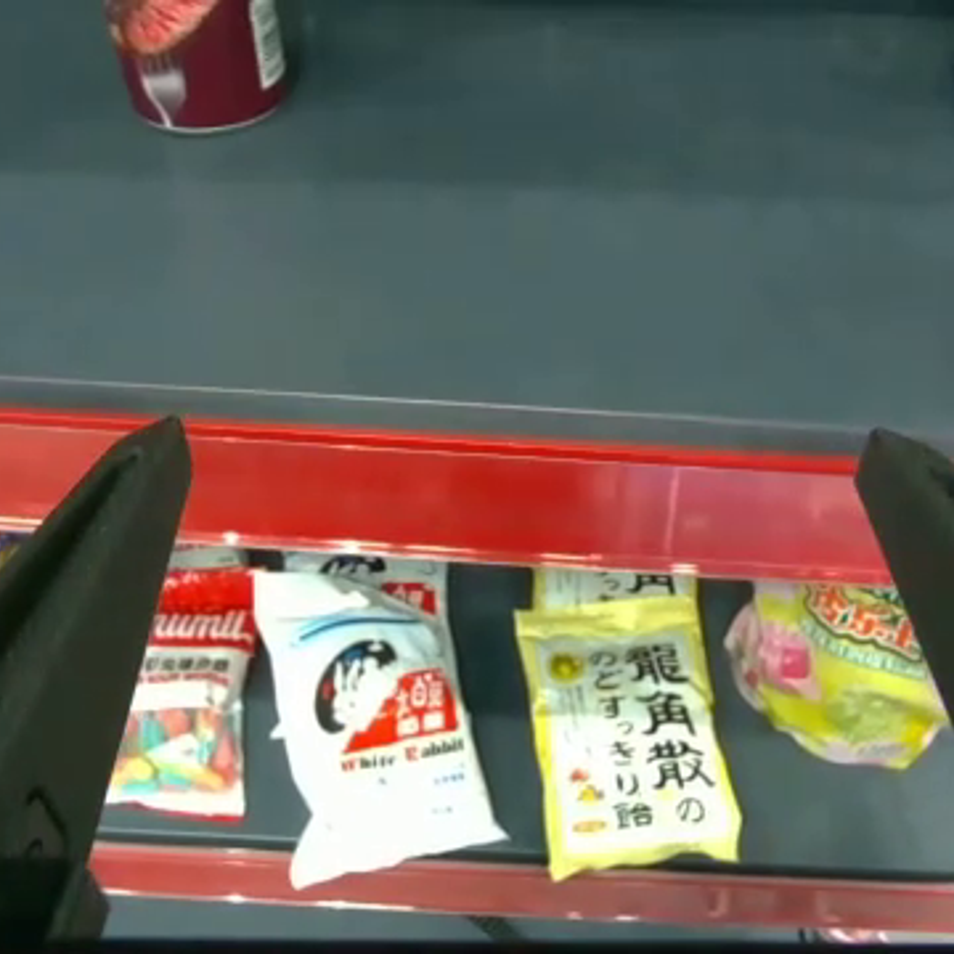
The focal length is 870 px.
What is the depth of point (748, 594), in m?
0.60
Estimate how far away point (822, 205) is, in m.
0.28
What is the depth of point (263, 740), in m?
0.54
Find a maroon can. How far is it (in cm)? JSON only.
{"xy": [197, 49], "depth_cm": 28.6}
